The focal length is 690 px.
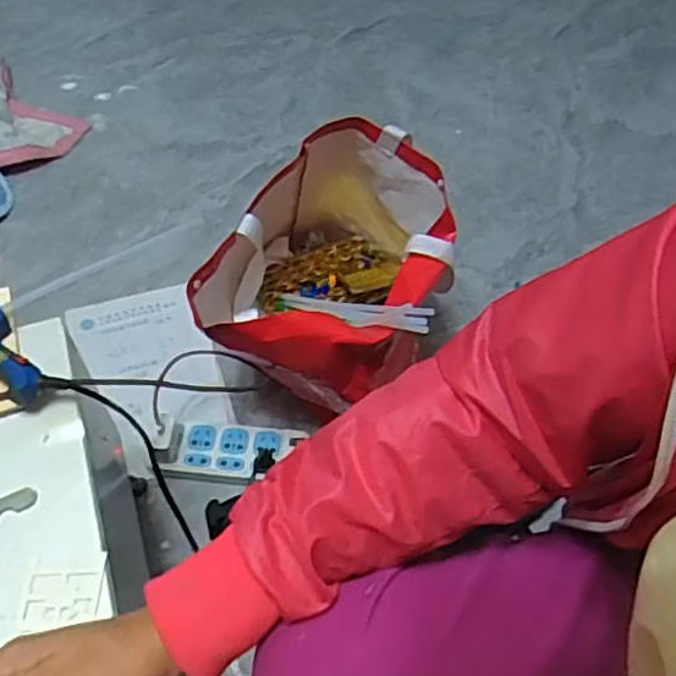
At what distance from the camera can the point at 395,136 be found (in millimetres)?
784

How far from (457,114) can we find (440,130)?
53 millimetres

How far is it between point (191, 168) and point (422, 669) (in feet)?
3.069

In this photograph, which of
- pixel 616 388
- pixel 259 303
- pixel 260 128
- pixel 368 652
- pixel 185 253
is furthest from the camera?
pixel 260 128

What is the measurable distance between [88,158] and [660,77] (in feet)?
3.595

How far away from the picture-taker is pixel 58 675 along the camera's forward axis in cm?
36.5

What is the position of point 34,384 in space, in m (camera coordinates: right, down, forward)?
(-0.229, 0.034, 0.529)

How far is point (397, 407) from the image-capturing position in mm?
393

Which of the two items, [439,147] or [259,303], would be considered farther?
[439,147]

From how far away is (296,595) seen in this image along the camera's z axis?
1.244 feet

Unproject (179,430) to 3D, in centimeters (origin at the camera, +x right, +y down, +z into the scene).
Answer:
(-20.0, 11.4, 89.0)

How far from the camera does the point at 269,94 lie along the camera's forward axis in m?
1.228

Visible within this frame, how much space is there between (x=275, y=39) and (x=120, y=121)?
0.355m

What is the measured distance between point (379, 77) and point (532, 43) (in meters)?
0.353

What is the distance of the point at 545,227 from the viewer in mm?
1129

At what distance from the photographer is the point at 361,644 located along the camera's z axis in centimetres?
36.4

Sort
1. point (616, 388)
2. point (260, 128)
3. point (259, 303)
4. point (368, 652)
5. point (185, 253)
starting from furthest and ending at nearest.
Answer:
point (260, 128)
point (185, 253)
point (259, 303)
point (368, 652)
point (616, 388)

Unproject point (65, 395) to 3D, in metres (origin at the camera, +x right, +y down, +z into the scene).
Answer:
(-0.210, 0.043, 0.540)

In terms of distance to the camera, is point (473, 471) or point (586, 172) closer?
point (473, 471)

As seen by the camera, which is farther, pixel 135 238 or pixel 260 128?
pixel 260 128

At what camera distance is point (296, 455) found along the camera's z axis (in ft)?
1.330

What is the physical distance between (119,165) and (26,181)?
148 mm

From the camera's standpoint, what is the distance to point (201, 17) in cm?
130.4
